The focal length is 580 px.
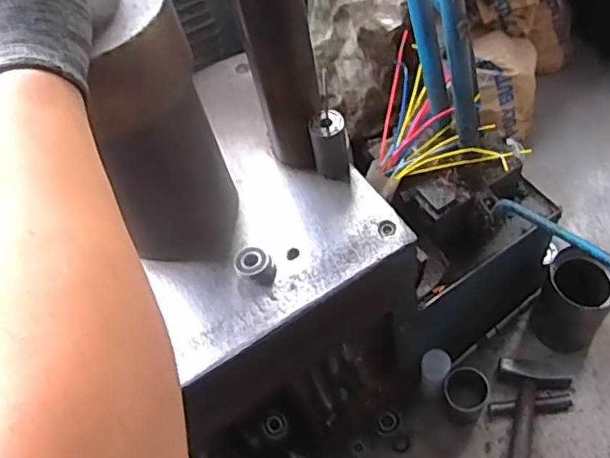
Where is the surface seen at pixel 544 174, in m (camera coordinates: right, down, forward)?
(0.509, -0.118, 1.165)

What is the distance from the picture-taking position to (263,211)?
678 millimetres

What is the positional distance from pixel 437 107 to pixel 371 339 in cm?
35.3

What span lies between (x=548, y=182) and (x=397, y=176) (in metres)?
0.564

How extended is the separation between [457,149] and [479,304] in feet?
1.191

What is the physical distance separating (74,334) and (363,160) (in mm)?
630

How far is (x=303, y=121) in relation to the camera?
0.653 metres

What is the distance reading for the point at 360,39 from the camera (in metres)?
0.818

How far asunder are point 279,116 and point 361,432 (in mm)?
534

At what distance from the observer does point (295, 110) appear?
641mm

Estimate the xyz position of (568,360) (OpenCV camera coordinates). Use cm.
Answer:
(46.0, 23.1, 94.5)

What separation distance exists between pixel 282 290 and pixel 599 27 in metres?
1.125

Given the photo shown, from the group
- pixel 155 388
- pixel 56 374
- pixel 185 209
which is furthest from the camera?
pixel 185 209

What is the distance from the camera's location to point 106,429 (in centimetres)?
25.5

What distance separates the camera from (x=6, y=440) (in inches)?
9.59

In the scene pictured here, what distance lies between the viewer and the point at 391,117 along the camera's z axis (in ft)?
2.609

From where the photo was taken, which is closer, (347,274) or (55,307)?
(55,307)

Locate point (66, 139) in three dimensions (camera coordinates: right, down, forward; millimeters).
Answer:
(-126, -49, 363)

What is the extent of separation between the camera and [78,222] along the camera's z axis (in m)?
0.324

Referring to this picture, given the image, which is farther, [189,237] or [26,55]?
[189,237]

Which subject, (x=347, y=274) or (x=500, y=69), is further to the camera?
(x=500, y=69)

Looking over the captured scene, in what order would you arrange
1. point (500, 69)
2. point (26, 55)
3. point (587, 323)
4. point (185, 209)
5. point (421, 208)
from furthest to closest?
1. point (500, 69)
2. point (587, 323)
3. point (421, 208)
4. point (185, 209)
5. point (26, 55)

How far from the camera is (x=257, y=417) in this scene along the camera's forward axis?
853 millimetres
